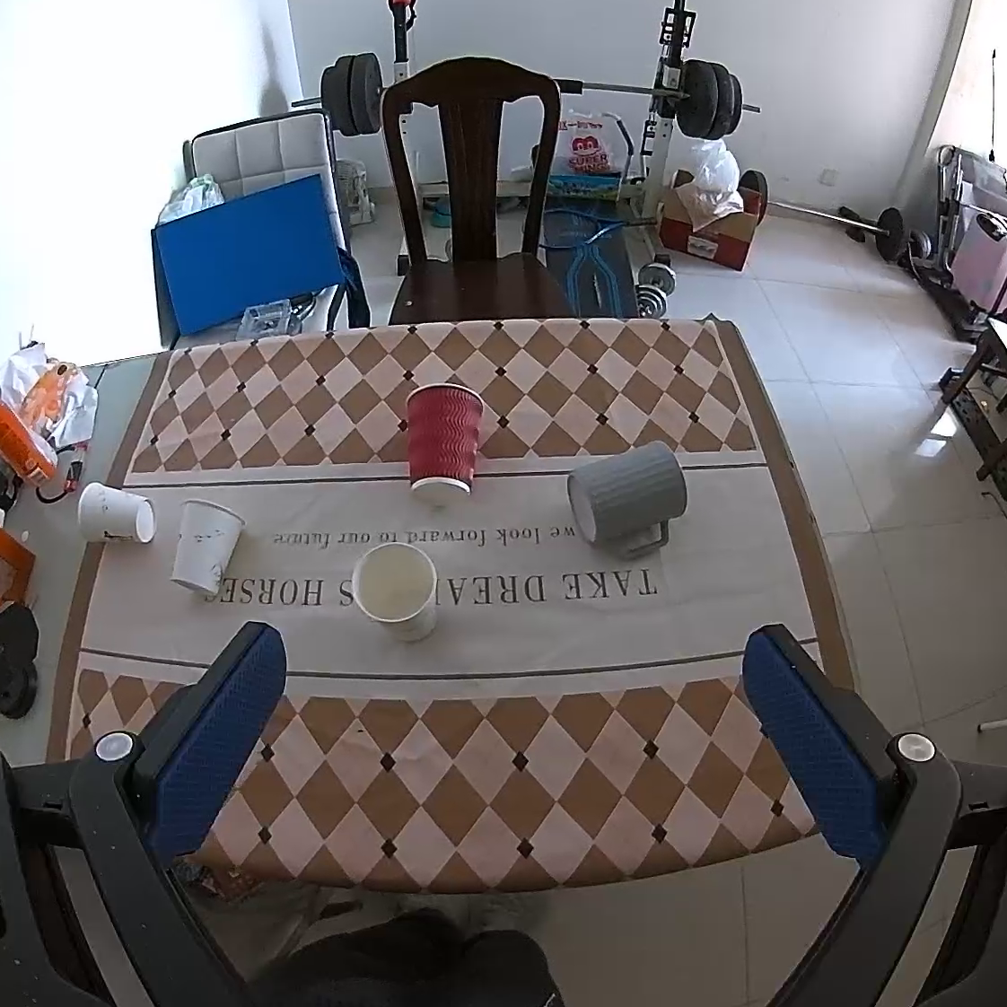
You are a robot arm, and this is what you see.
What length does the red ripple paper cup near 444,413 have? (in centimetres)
13 centimetres
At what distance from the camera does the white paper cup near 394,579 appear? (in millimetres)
473 millimetres
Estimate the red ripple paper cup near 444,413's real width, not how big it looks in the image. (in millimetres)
75 millimetres
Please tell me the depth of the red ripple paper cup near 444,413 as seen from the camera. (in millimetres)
583 millimetres
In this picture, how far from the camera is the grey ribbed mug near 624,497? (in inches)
21 inches
